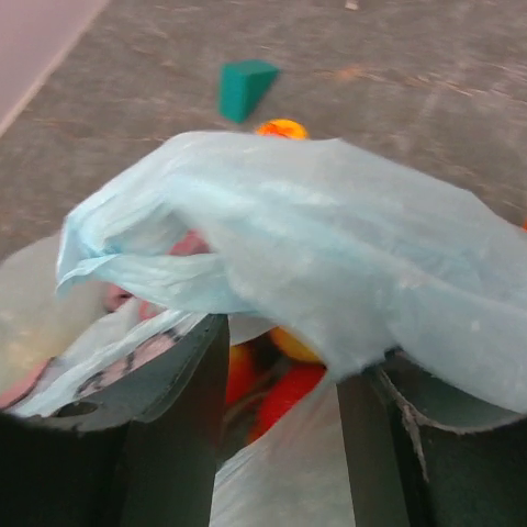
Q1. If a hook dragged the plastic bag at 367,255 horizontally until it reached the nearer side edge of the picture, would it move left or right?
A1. Right

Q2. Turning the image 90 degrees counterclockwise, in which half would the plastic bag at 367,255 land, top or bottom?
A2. Top

